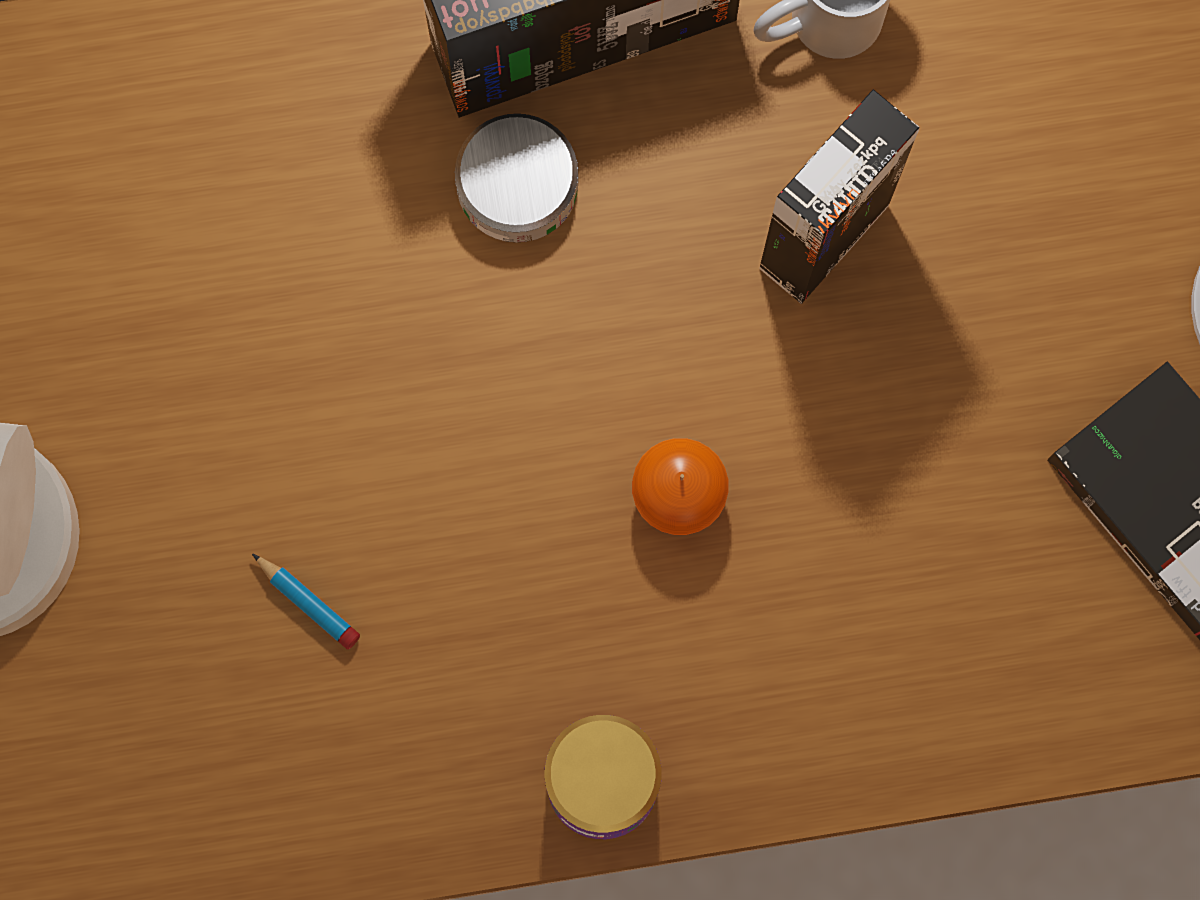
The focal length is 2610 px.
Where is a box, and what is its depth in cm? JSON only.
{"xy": [837, 196], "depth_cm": 164.2}
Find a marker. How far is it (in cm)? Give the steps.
Location: (309, 603)
Edge pixels: (252, 554), (354, 642)
Apparent size = √((354 − 252)² + (642 − 554)²) = 135 px
Actual size ≈ 9.3 cm
Distance = focal length × actual size ÷ apparent size = 2610 × 9.3 ÷ 135 = 179.8 cm
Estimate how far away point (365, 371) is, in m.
1.803
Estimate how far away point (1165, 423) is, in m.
1.769
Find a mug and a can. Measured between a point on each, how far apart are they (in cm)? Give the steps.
Mug: pixel (826, 24), depth ≈ 178.7 cm
Can: pixel (602, 776), depth ≈ 164.2 cm
Offset in the image plane ≈ 52.0 cm
Depth offset = 178.7 − 164.2 = 14.5 cm
Distance = √(offset in the image plane² + depth offset²) = √(52.0² + 14.5²) = 54.0 cm
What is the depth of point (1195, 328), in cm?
180.2
